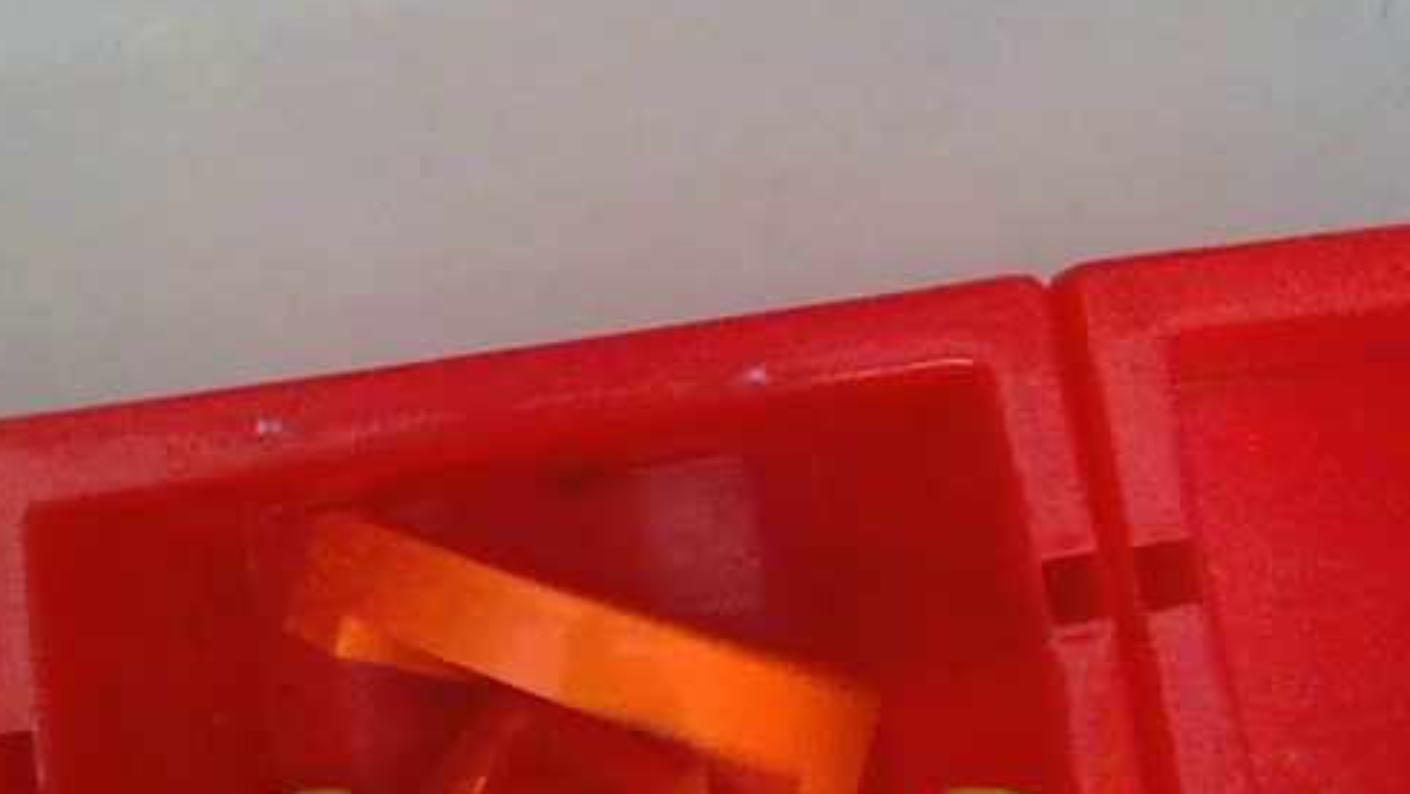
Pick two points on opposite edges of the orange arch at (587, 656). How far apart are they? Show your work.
Real size ~ 1.3 cm
Edges: (571, 708), (605, 604)
Size in pixels = sqrt((605 - 571)**2 + (708 - 604)**2) = 109 px
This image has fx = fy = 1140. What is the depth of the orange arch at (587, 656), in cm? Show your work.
Depth = focal length * real size / size in pixels = 1140 * 1.3 / 109 = 13.6 cm
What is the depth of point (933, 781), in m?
0.160
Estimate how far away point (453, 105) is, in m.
0.200
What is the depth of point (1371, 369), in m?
0.202
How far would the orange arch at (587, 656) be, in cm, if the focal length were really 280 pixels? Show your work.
Depth = focal length * real size / size in pixels = 280 * 1.3 / 109 = 3.3 cm
